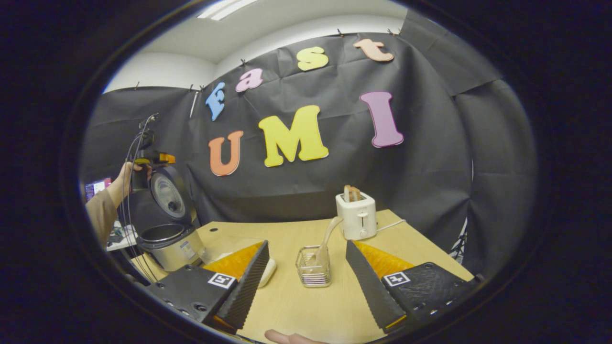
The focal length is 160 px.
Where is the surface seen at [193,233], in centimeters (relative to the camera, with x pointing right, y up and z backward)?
(-37.6, -18.5, -42.8)

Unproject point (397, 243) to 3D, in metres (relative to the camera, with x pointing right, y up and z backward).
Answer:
(0.330, -0.226, -0.440)

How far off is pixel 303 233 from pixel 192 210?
18.79 inches

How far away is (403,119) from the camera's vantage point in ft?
1.886

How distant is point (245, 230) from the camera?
31.81 inches

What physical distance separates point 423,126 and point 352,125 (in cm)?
38.0

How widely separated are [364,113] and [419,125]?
29.4 cm

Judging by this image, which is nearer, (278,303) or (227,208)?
(278,303)

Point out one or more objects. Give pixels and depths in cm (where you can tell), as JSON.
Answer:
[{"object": "rice cooker", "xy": [168, 246]}, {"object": "white toaster", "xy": [356, 215], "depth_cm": 50.1}, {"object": "wooden table", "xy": [311, 306]}, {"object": "clear chopstick holder", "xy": [313, 271]}, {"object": "wooden spoon", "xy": [329, 234], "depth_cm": 38.9}, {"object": "sleeve", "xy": [100, 215]}]

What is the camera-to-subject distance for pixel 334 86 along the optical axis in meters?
0.654

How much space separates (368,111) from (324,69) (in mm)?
397

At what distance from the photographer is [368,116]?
24.38 inches

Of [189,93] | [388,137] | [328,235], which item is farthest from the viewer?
[189,93]

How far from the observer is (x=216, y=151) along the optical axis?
952mm

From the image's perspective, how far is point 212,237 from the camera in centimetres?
71.6

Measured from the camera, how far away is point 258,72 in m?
0.784

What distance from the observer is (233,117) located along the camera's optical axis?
2.929ft

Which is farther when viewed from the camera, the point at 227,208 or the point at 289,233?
the point at 227,208
